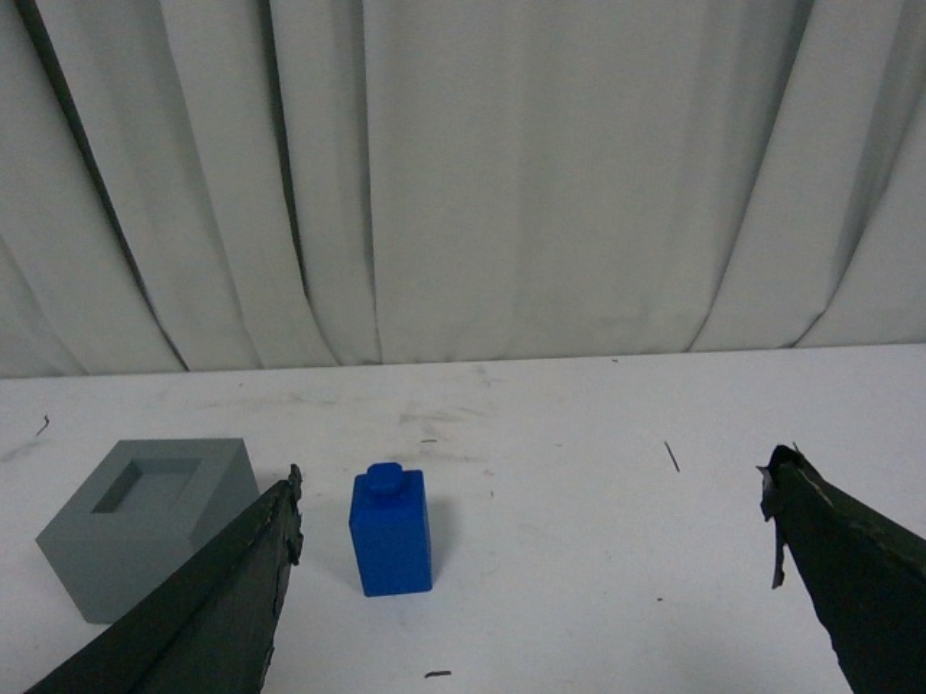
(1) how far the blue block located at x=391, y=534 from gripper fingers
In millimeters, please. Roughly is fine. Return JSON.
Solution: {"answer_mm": 268}
